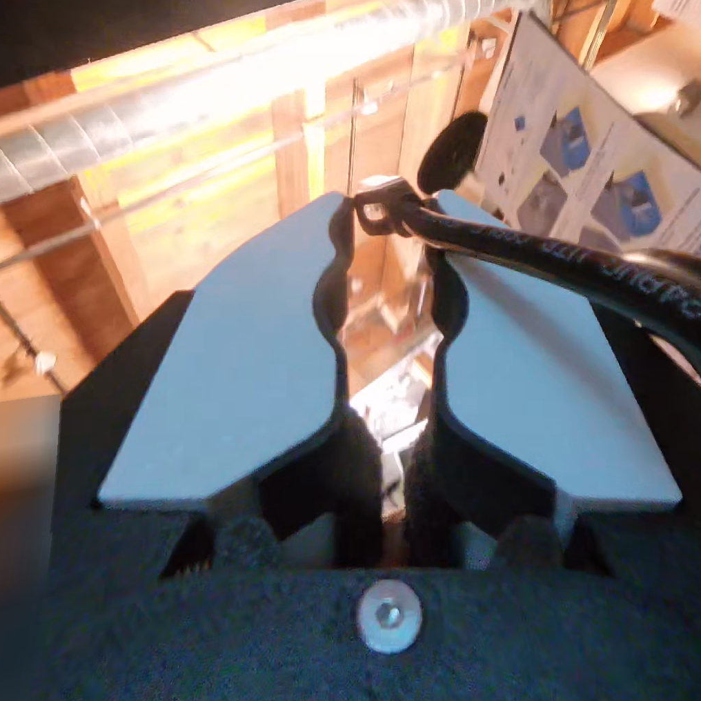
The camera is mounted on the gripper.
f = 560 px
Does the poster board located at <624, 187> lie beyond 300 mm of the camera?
yes
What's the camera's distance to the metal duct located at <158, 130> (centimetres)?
That's 203.1 cm.
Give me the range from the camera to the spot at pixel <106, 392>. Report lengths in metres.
Close to 0.081 m.
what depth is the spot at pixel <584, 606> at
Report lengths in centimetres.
That's 5.6 cm.
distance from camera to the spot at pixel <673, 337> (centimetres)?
Estimated at 6.4 cm.
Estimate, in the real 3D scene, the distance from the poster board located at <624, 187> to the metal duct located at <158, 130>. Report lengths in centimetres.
Looks like 190.3 cm.
